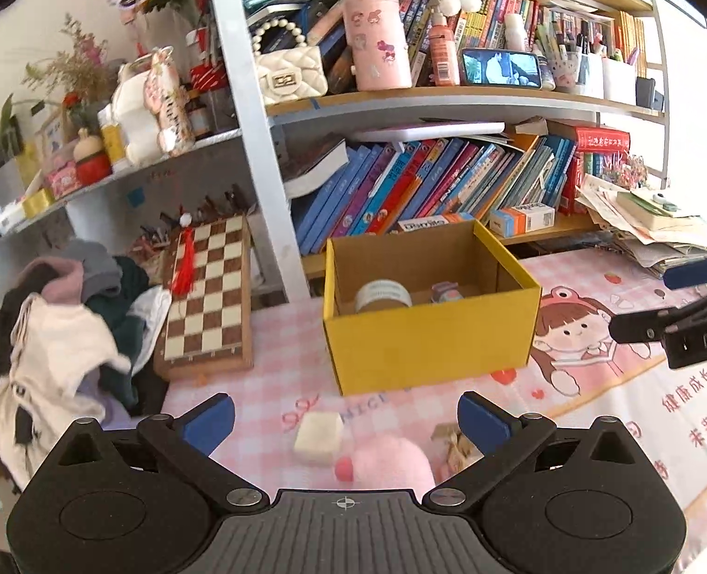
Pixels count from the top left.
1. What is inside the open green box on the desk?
The box is yellow, not green; it holds a white round container and another small item.
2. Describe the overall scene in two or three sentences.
A black gripper reaches over a desk with a pink patterned cover, where an open box and a few small items sit. Behind it are shelves packed with books and assorted belongings. A pile of clothes lies on the left, and a stack of papers sits on the right.
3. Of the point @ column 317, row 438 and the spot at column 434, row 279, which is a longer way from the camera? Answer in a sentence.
Between the point @ column 317, row 438 and the spot at column 434, row 279, the more distant from the lens is the spot at column 434, row 279.
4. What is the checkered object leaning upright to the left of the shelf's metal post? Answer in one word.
Chessboard
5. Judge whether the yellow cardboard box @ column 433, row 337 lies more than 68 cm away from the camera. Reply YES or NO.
NO
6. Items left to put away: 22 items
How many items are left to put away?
There are 22 items left to put away.
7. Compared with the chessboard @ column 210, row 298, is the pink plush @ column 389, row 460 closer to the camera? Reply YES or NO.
YES
